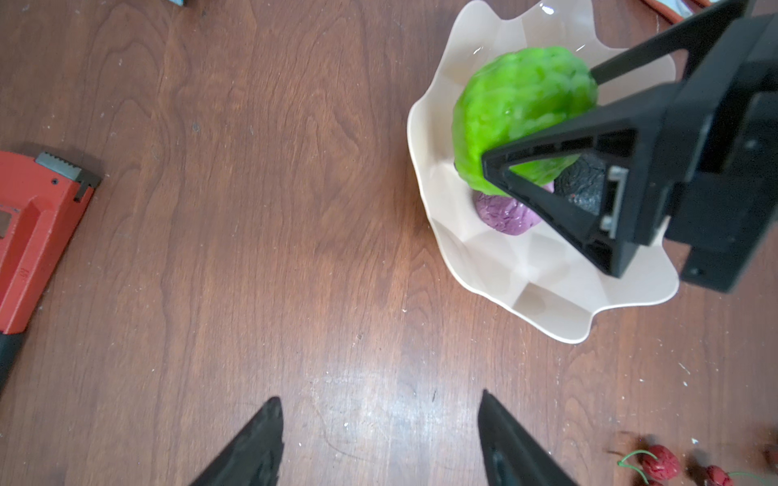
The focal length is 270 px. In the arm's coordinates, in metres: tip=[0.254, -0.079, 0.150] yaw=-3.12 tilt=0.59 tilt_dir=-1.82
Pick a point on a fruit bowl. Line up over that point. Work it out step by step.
Fruit bowl: at (528, 272)
Going straight down, the gripper lands at: (352, 332)
Gap right in the image ≈ 0.152 m
Gap up in the image ≈ 0.046 m
Image right, in the arm's axes = (cos(yaw), sin(yaw)) = (cos(-3.12), sin(-3.12)) = (-1.000, -0.022)
Image up, in the arm's axes = (-sin(yaw), cos(yaw)) = (0.022, -1.000)
Move = gap right * image right + gap up * image up = 0.152 * (-1.000, -0.022) + 0.046 * (0.022, -1.000) = (-0.151, -0.049) m
New position = tip + move = (0.254, -0.079) + (-0.151, -0.049) = (0.103, -0.128) m
Length of the move = sqrt((-0.151)^2 + (-0.049)^2) = 0.159 m
Lined up before the move (within 0.02 m)? 0.159 >= 0.02, so no
